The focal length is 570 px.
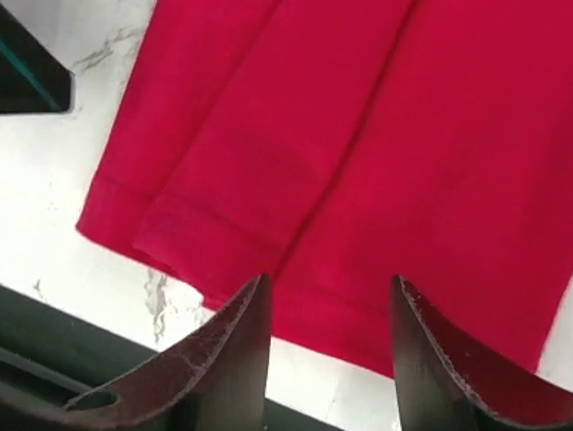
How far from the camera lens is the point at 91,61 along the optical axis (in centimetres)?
22.2

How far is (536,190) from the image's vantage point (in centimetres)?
18.8

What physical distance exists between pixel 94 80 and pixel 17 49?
0.185 ft

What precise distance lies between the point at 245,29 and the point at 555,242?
0.133 metres

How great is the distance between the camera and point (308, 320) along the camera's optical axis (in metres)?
0.206

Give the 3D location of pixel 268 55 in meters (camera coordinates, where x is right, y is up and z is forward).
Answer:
(-0.006, 0.056, 0.198)

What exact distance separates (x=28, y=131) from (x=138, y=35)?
0.193ft

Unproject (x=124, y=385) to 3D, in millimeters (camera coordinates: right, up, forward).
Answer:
(-23, -25, 84)

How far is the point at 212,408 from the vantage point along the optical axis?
8.1 cm

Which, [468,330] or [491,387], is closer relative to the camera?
[491,387]

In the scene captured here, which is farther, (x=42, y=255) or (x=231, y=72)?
(x=42, y=255)

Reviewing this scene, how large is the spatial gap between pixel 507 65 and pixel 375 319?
3.95 inches

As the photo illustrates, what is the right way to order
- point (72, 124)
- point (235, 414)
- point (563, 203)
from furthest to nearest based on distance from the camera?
point (72, 124) → point (563, 203) → point (235, 414)

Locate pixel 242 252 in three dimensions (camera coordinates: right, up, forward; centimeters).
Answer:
(-1.5, -1.3, 20.3)

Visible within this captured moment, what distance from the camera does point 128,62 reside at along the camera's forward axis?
22.0cm

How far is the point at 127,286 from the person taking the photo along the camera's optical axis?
226 mm

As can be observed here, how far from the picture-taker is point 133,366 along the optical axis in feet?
0.754

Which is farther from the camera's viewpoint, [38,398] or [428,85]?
[38,398]

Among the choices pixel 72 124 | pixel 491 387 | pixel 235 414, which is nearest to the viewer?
pixel 491 387

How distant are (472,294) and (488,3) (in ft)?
0.332

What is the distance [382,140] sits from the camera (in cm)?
19.7

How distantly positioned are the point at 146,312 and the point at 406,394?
0.448 feet

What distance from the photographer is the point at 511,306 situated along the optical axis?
0.626 feet
